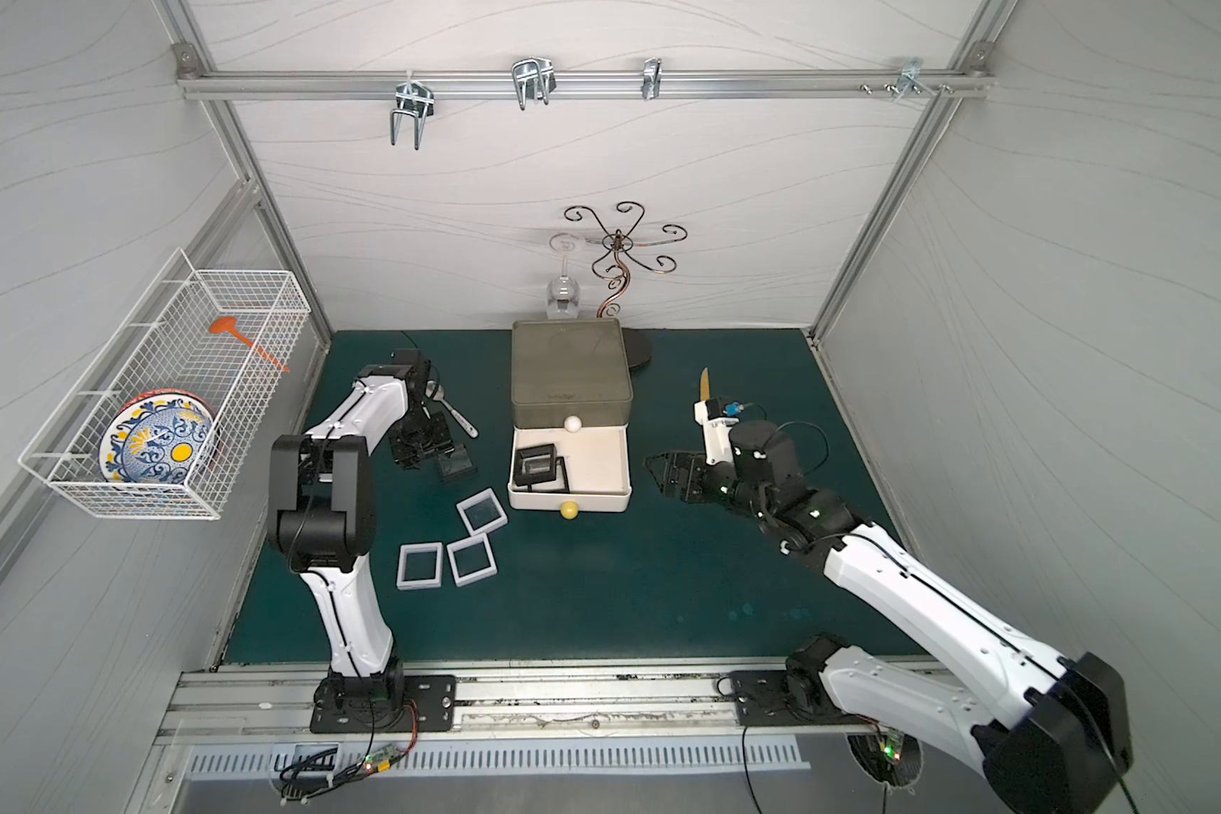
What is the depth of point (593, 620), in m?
0.83
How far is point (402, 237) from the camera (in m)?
1.07
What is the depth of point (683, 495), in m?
0.70
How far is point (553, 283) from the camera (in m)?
0.98
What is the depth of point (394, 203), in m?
1.01
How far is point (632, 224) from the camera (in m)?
0.98
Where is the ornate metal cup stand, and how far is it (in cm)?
(619, 244), 94.6 cm
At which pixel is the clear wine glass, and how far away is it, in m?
(563, 298), 0.989 m
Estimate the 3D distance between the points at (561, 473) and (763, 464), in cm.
38.7
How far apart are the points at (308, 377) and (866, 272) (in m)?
1.26
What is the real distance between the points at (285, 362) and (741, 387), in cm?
89.0
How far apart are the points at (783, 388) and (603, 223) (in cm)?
54.4
